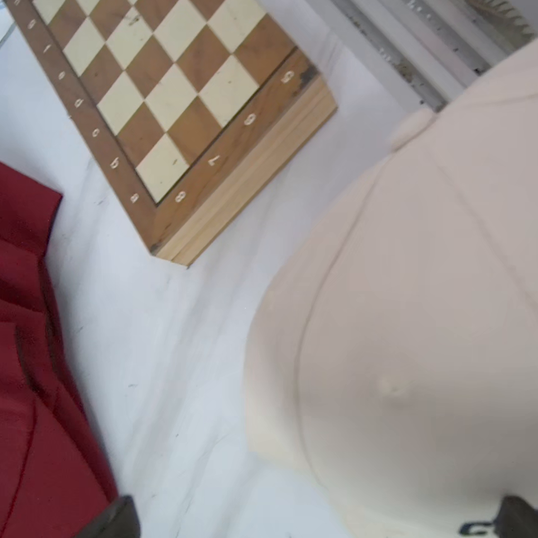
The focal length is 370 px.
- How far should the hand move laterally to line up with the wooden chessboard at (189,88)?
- Left 0.068 meters
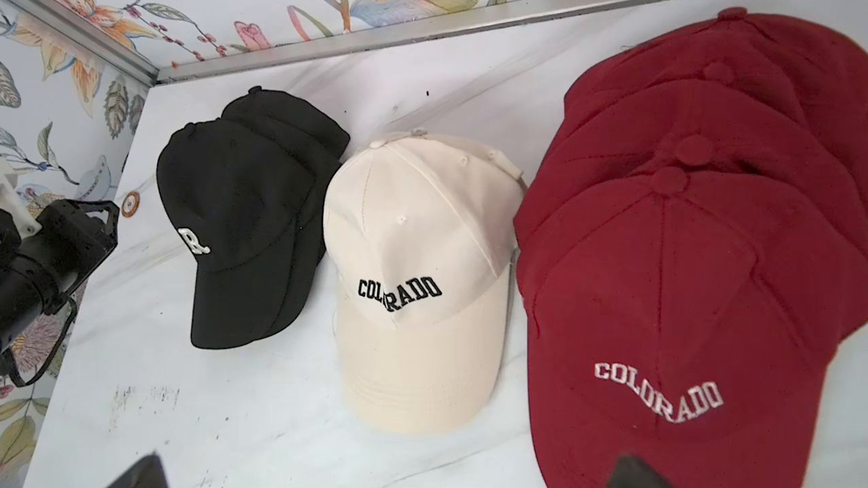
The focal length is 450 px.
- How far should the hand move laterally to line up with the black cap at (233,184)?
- Left 0.170 meters
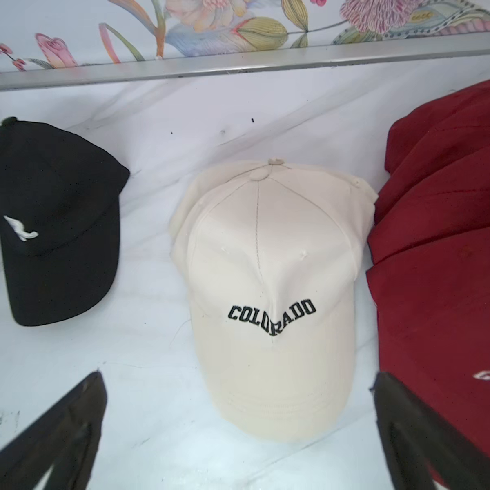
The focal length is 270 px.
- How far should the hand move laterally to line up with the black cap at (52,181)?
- Left 0.195 meters
